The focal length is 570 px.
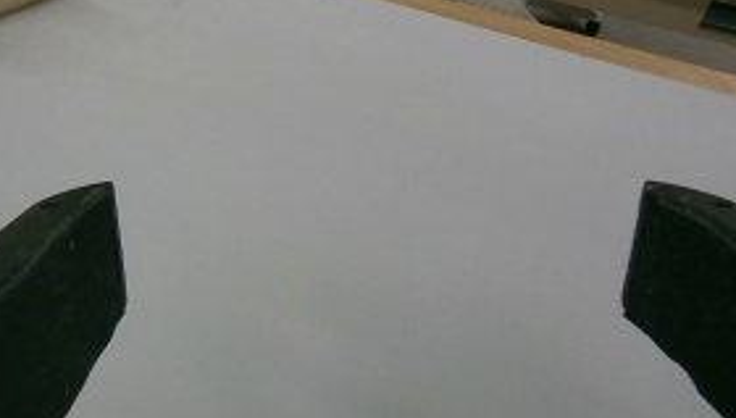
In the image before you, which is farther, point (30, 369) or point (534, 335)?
point (534, 335)

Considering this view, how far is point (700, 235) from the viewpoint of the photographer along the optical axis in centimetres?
8.6

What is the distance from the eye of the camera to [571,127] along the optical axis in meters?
0.302

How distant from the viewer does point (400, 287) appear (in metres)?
0.201

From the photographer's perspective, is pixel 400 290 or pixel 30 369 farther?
pixel 400 290

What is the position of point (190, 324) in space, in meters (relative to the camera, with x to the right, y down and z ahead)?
(-0.055, 0.036, 0.175)

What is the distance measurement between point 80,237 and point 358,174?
17.3 cm

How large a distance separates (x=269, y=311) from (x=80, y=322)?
0.108m

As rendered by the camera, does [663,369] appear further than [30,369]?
Yes

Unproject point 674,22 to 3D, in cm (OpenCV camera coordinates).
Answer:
(68.7, -42.3, 131.0)

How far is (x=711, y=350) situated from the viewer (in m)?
0.086

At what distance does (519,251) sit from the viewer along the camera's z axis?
8.80 inches

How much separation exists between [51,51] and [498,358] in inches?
10.60

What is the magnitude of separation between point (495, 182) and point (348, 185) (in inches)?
2.59

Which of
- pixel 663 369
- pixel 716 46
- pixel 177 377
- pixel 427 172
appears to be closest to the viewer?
pixel 177 377

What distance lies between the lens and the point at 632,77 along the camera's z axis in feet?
1.178

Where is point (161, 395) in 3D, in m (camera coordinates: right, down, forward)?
(-0.057, 0.051, 0.157)

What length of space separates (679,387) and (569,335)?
0.111ft

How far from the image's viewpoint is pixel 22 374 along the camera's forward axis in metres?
0.065

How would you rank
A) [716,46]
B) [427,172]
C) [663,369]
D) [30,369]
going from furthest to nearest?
1. [716,46]
2. [427,172]
3. [663,369]
4. [30,369]

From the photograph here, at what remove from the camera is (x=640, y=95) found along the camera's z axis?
1.119 feet

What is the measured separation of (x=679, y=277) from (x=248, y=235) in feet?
0.489

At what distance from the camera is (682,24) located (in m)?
1.307
